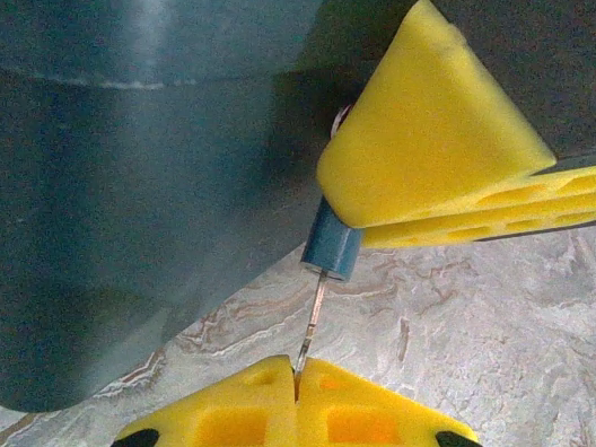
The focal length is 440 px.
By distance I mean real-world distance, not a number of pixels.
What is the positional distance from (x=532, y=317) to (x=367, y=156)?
0.273 metres

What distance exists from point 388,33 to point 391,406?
0.218 feet

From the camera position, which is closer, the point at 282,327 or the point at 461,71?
the point at 461,71

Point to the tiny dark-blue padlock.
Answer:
(330, 251)

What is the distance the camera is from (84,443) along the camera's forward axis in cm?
10.8

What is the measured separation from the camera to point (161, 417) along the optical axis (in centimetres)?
6.7

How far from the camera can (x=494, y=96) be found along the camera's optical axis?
6.6 cm

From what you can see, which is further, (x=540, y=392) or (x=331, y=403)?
(x=540, y=392)

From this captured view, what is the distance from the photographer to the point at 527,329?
28.5 centimetres

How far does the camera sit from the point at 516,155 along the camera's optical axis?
65 mm

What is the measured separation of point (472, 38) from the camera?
2.64 inches

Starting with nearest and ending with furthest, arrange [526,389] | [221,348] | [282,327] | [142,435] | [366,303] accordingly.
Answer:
[142,435], [221,348], [282,327], [366,303], [526,389]

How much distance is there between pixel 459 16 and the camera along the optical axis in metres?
0.067

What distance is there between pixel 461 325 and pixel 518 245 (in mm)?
153

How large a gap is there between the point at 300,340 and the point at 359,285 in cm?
5.1

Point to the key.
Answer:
(315, 309)

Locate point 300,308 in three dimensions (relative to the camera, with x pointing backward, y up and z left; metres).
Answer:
(-0.178, -0.034, -0.001)

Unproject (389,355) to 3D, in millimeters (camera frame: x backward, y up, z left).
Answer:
(-193, -57, -40)

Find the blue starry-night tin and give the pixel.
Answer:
[93,174]

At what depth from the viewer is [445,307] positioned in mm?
241
